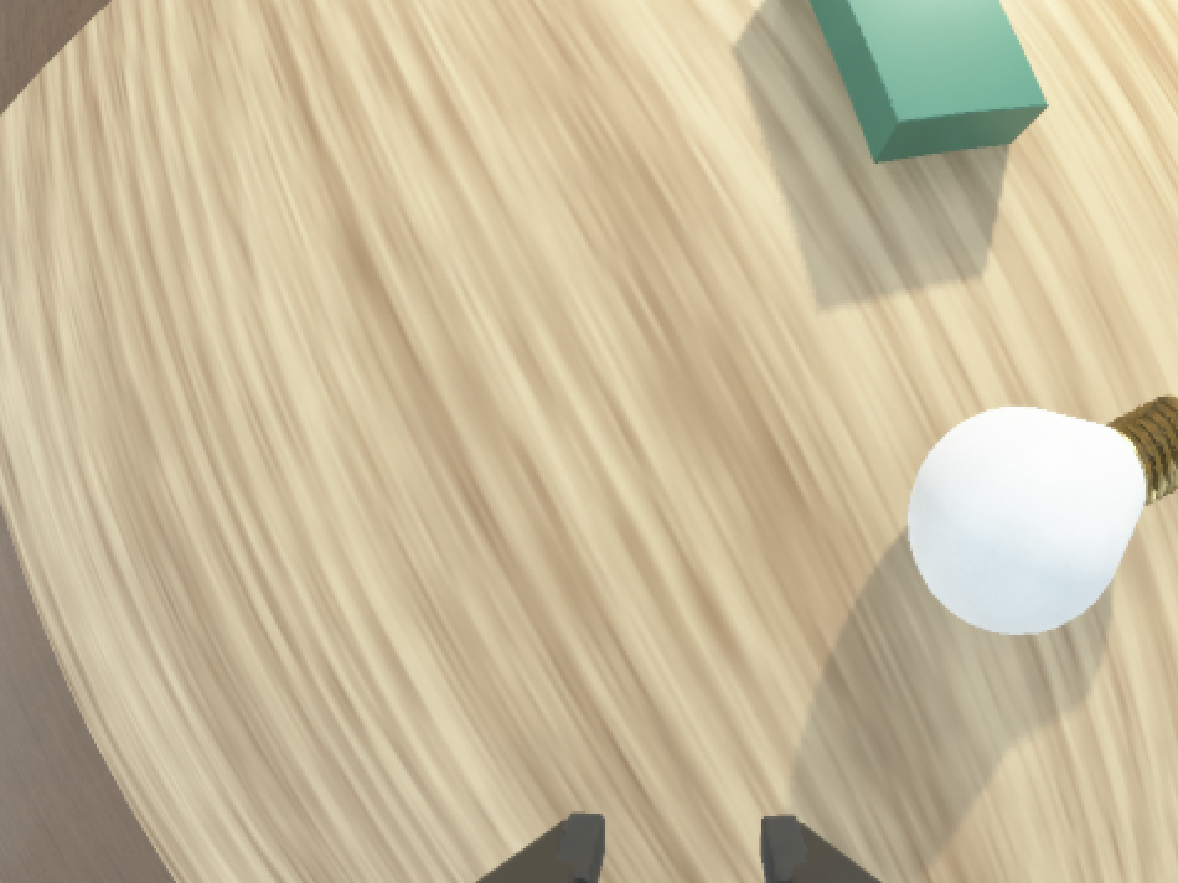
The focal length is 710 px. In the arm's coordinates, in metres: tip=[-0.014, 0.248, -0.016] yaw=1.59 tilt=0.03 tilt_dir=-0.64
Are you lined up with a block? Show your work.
Block: pixel (916, 35)
Spot straight below the gripper: (690, 692)
Offset right in the picture ≈ 0.063 m
Offset up in the picture ≈ 0.188 m
Picture right, in the arm's axes = (cos(yaw), sin(yaw)) = (cos(1.59), sin(1.59)) = (-0.019, 1.000)
Picture up, in the arm's axes = (-sin(yaw), cos(yaw)) = (-1.000, -0.019)
Move = offset right × picture right + offset up × picture up = 0.063 × (-0.019, 1.000) + 0.188 × (-1.000, -0.019) = (-0.189, 0.059) m
New position = tip + move = (-0.014, 0.248) + (-0.189, 0.059) = (-0.203, 0.307) m
Length of the move = √((-0.189)² + 0.059²) = 0.198 m
Lined up (within 0.02 m)? 0.198 ≥ 0.02, so no
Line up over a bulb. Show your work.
Bulb: pixel (1042, 507)
Spot straight below the gripper: (690, 692)
Offset right in the picture ≈ 0.077 m
Offset up in the picture ≈ 0.059 m
Picture right, in the arm's axes = (cos(yaw), sin(yaw)) = (cos(1.59), sin(1.59)) = (-0.019, 1.000)
Picture up, in the arm's axes = (-sin(yaw), cos(yaw)) = (-1.000, -0.019)
Move = offset right × picture right + offset up × picture up = 0.077 × (-0.019, 1.000) + 0.059 × (-1.000, -0.019) = (-0.060, 0.076) m
New position = tip + move = (-0.014, 0.248) + (-0.060, 0.076) = (-0.074, 0.324) m
Length of the move = √((-0.060)² + 0.076²) = 0.097 m
Lined up already (within 0.02 m)? 0.097 ≥ 0.02, so no
